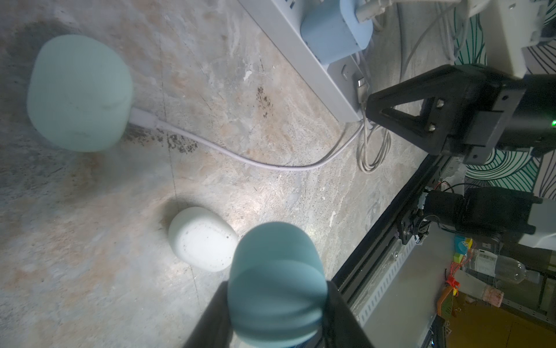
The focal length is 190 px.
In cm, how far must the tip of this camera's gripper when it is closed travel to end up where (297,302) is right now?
2.0

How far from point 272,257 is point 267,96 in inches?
6.49

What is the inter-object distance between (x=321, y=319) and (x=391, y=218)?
1.158ft

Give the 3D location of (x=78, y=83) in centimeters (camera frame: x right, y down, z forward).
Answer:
(-11.0, -5.0, 10.9)

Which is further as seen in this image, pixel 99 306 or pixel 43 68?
pixel 99 306

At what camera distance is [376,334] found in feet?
1.299

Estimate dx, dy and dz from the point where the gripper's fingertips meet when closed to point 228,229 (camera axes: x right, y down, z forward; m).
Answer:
(-0.040, -0.008, 0.074)

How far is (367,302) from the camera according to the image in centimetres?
35.5

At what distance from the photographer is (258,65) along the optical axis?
19.1cm

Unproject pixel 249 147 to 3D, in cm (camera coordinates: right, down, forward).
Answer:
(-2.5, -2.8, 19.7)

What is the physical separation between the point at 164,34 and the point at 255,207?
6.25 inches

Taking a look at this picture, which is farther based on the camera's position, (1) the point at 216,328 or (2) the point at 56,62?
(2) the point at 56,62

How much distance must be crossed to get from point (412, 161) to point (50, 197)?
1.648ft

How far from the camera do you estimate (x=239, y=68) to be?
0.593ft

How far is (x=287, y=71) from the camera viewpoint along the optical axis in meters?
0.209

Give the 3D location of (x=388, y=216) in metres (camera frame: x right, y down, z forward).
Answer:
(0.216, 0.069, 0.370)

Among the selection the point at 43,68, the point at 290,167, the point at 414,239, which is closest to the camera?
the point at 43,68

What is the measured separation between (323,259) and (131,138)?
0.868ft

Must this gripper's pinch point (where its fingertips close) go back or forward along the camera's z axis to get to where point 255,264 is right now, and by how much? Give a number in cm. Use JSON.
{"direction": "back", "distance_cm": 2.3}

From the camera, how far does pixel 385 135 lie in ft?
1.060

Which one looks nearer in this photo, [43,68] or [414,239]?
[43,68]

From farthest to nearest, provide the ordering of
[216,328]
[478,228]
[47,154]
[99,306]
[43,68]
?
1. [478,228]
2. [99,306]
3. [47,154]
4. [43,68]
5. [216,328]

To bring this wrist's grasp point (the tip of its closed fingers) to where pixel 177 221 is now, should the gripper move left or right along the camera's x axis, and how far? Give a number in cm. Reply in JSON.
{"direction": "left", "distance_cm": 7.7}

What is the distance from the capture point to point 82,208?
0.135 meters

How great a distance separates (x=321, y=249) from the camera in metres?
0.278

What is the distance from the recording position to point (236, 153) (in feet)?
0.625

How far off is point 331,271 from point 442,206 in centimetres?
26.6
